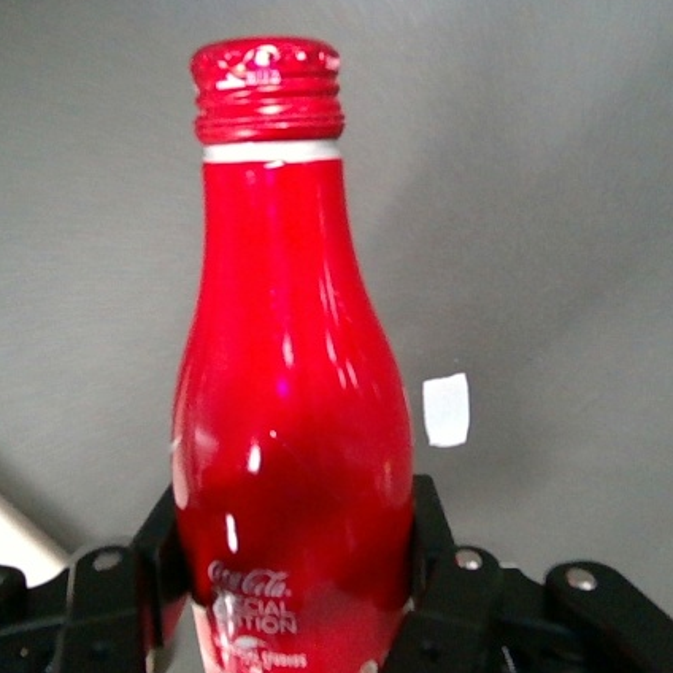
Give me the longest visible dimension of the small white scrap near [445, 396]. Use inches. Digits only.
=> 1.2
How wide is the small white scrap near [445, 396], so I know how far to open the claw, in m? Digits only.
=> 0.018
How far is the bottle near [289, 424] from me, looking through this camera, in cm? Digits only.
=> 11.1
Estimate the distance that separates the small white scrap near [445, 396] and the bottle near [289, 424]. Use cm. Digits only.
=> 14.7
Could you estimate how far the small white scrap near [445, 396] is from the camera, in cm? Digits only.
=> 24.7
